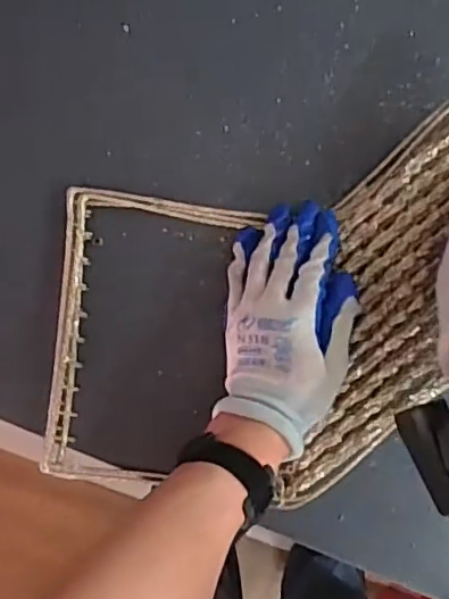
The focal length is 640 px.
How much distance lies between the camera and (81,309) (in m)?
0.498

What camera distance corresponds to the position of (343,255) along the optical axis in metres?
0.470

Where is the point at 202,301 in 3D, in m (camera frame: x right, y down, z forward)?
(-0.017, 0.002, 0.503)

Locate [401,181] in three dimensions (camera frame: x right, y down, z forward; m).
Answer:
(0.128, -0.085, 0.456)

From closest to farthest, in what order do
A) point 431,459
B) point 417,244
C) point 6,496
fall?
point 431,459, point 417,244, point 6,496

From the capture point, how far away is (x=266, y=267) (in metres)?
0.468

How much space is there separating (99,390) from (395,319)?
234 millimetres

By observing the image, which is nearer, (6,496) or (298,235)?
(298,235)

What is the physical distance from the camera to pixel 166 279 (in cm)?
50.3

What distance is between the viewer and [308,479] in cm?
48.1

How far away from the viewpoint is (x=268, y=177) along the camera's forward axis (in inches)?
19.53

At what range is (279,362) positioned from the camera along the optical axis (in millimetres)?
438

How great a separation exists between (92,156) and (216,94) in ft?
0.354

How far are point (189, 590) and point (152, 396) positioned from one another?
0.183 m

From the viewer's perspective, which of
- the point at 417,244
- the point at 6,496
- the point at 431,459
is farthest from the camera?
the point at 6,496

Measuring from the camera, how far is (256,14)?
492 millimetres

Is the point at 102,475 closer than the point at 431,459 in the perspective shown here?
No

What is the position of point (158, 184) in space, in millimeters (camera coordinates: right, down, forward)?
(-51, -89, 499)

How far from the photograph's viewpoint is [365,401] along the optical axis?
472 mm

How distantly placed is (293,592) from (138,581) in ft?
2.952

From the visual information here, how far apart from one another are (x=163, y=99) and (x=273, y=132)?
3.54 inches

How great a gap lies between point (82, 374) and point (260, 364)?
0.488 feet
